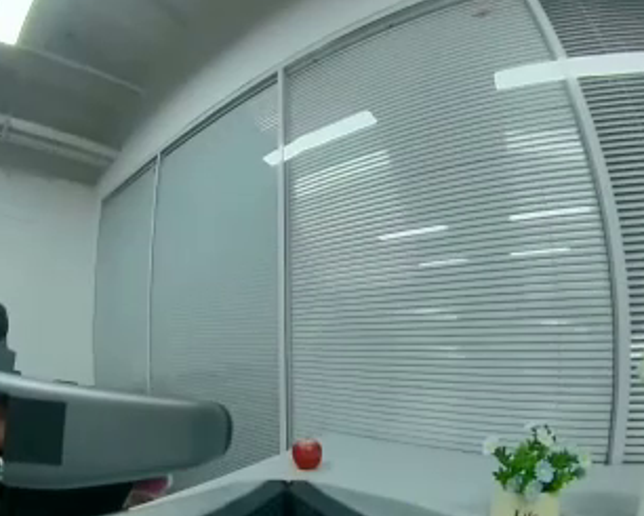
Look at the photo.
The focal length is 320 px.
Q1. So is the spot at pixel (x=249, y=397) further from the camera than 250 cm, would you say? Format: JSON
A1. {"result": false}

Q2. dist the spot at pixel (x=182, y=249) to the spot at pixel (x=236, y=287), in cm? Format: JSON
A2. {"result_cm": 56.2}

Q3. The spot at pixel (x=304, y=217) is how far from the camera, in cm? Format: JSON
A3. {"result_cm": 133.3}

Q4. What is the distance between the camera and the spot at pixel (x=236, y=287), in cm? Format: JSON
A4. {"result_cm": 146.8}

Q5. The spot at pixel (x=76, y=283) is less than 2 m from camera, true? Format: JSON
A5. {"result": false}

